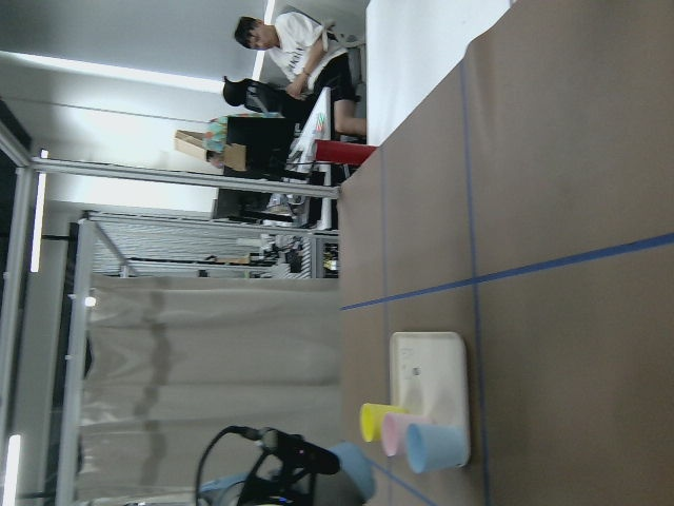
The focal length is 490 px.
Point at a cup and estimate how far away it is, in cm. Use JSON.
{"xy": [436, 447], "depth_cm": 76.8}
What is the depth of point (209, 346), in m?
2.003
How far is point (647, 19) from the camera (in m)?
0.502
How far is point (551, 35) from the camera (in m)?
0.645
